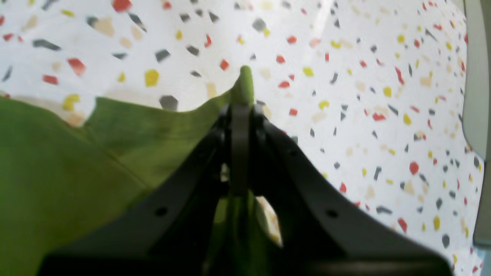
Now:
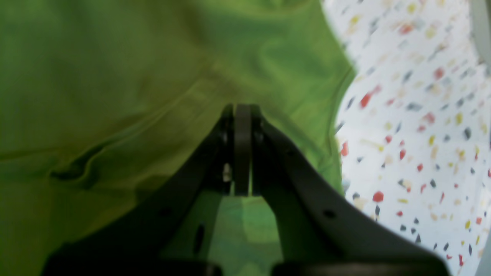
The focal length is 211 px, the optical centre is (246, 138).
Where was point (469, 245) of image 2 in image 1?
out of view
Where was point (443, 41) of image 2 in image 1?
[416, 132]
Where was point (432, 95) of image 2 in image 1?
[405, 193]
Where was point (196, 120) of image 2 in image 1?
hidden
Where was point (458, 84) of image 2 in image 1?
[434, 180]
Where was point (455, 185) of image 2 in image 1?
out of view
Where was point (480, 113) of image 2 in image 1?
[460, 212]
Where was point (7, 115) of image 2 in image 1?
out of view
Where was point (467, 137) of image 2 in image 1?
[446, 241]
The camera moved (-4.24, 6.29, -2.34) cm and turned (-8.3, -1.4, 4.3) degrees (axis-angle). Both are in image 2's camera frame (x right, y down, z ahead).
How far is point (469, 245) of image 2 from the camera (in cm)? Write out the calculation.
Match in image 1: out of view, so can't triangulate
Estimated depth ≈ 24.4 cm
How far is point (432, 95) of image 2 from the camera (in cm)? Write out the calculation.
Match in image 1: (405, 193)
Lens distortion: small
With the camera's turn undone = (405, 193) rotated by (8.3, 1.4, -4.3) degrees = (412, 150)
Shift in y = 150 - 95 = 55 px
Pixels from centre = 150 - 138 = 12 px
Depth = (focal length * move down - pixels from centre * move ahead) / shift = (211 * 6.29 - 12 * (-2.34)) / 55 = (1327.19 - (-28.08)) / 55 = 1355.27 / 55 = 24.6 cm
